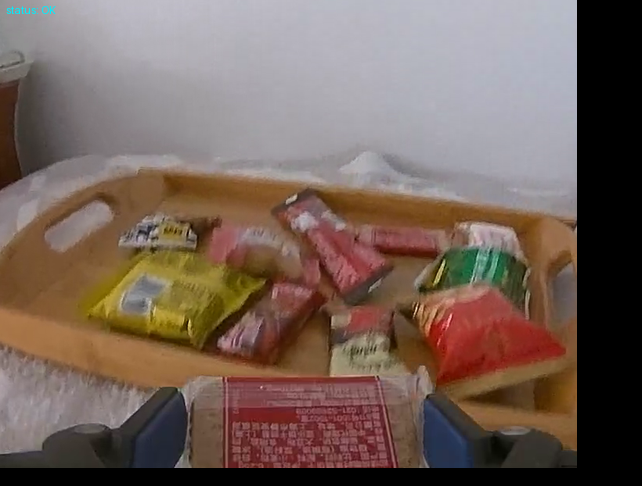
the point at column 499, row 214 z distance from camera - 43.2 centimeters.
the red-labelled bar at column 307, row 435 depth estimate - 13.6 centimeters.
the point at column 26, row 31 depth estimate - 73.6 centimeters.
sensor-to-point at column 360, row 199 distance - 46.6 centimeters.
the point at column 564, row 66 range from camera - 58.1 centimeters.
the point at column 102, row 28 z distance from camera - 70.9 centimeters.
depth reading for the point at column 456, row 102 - 63.7 centimeters.
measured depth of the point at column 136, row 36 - 70.1 centimeters.
